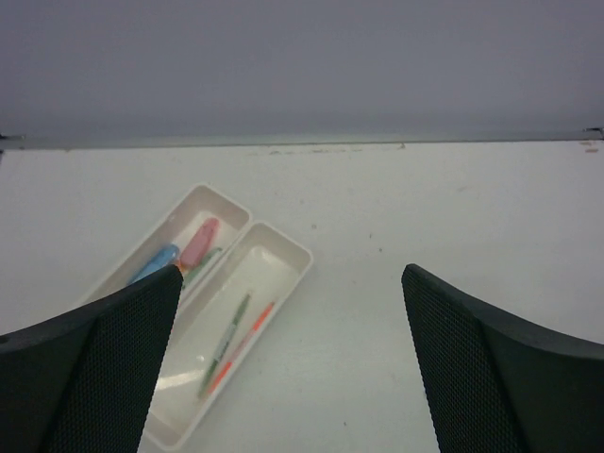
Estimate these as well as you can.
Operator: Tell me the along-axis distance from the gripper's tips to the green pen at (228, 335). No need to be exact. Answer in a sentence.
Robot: The forward offset of the green pen at (228, 335) from the gripper's fingertips along the approach axis is 0.14 m.
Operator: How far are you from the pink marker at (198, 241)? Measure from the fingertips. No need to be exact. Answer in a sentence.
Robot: The pink marker at (198, 241) sits 0.40 m from the gripper's fingertips.
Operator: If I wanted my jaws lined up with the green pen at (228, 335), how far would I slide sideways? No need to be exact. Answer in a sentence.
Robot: Lining my fingers up with the green pen at (228, 335) takes a sideways move of 0.09 m to the left.
